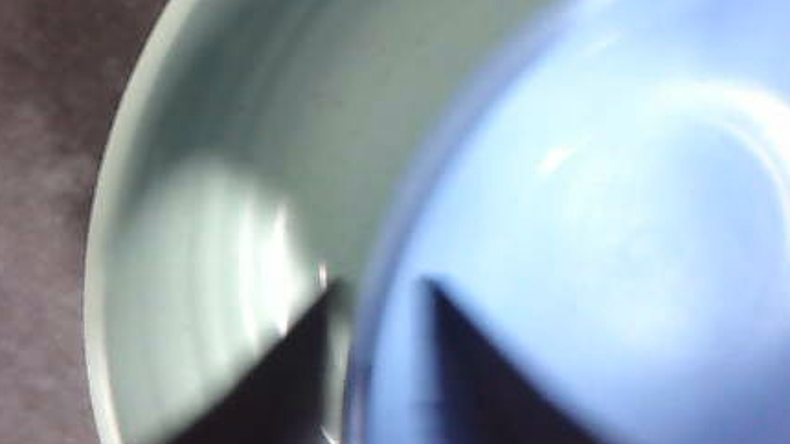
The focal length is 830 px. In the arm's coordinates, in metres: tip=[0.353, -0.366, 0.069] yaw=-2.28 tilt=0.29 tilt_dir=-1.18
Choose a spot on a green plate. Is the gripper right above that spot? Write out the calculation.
Green plate: at (261, 138)
Going straight down, the gripper lands at: (365, 241)
Offset right in the picture ≈ -0.019 m
Offset up in the picture ≈ 0.019 m
Picture right, in the arm's axes = (cos(yaw), sin(yaw)) = (cos(-2.28), sin(-2.28)) = (-0.651, -0.759)
Picture up, in the arm's axes = (-sin(yaw), cos(yaw)) = (0.759, -0.651)
Move = offset right × picture right + offset up × picture up = -0.019 × (-0.651, -0.759) + 0.019 × (0.759, -0.651) = (0.027, 0.002) m
New position = tip + move = (0.353, -0.366) + (0.027, 0.002) = (0.380, -0.364) m
Length of the move = √(0.027² + 0.002²) = 0.027 m
Lined up (within 0.02 m)? 0.027 ≥ 0.02, so no
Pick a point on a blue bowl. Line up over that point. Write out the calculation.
Blue bowl: at (667, 230)
Going straight down, the gripper lands at: (365, 241)
Offset right in the picture ≈ 0.066 m
Offset up in the picture ≈ -0.004 m
Picture right, in the arm's axes = (cos(yaw), sin(yaw)) = (cos(-2.28), sin(-2.28)) = (-0.651, -0.759)
Picture up, in the arm's axes = (-sin(yaw), cos(yaw)) = (0.759, -0.651)
Move = offset right × picture right + offset up × picture up = 0.066 × (-0.651, -0.759) + (-0.004) × (0.759, -0.651) = (-0.046, -0.047) m
New position = tip + move = (0.353, -0.366) + (-0.046, -0.047) = (0.307, -0.413) m
Length of the move = √((-0.046)² + (-0.047)²) = 0.066 m
Lined up before the move (within 0.02 m)? 0.066 ≥ 0.02, so no
